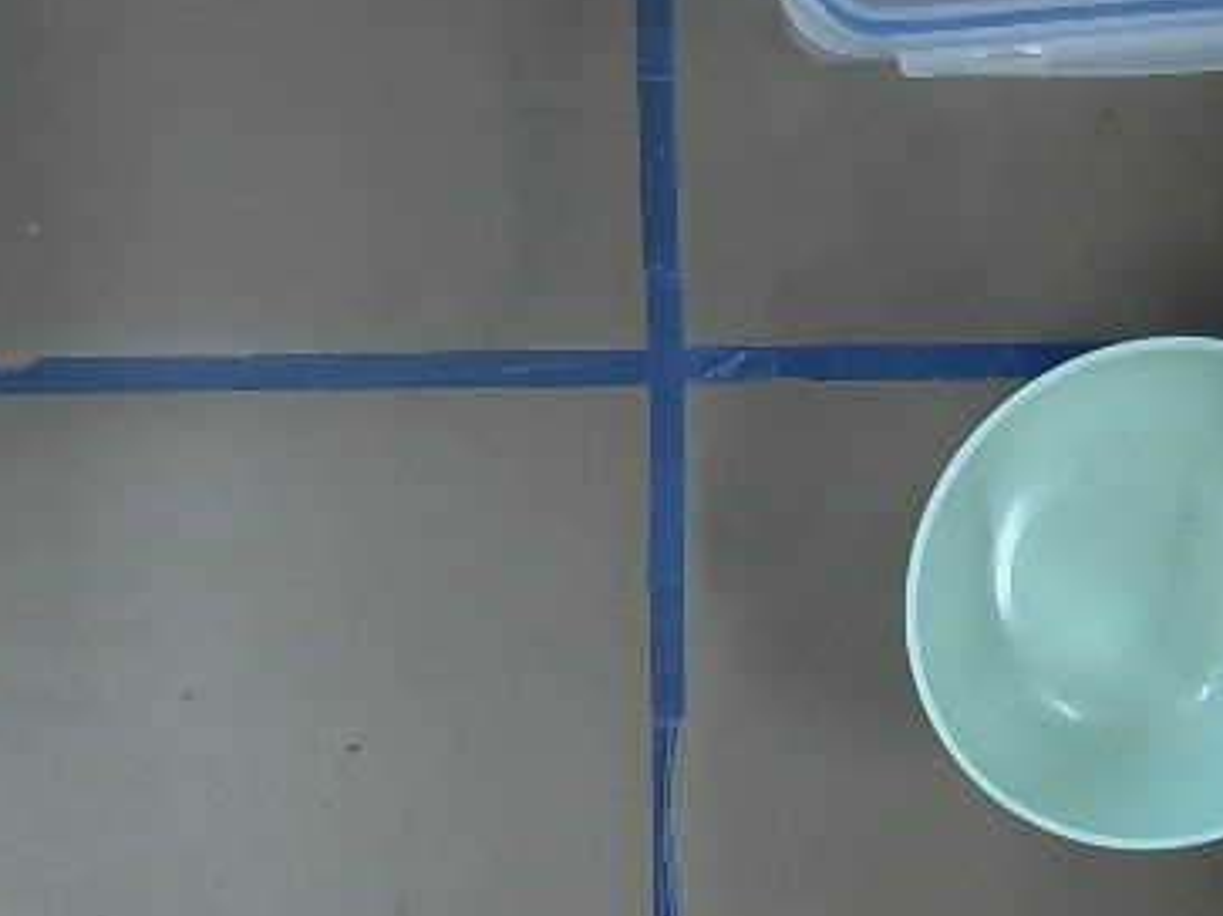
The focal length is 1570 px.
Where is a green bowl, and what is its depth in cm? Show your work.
Location: (1164, 580)
Edge pixels: (1162, 338), (1162, 846)
Size in the image = 846 - 338 = 508 px
Actual size ≈ 13.4 cm
Depth = focal length · actual size / size in the image = 1570 · 13.4 / 508 = 41.4 cm
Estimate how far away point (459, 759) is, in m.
0.466
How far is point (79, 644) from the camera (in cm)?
45.4
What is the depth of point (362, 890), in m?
0.474
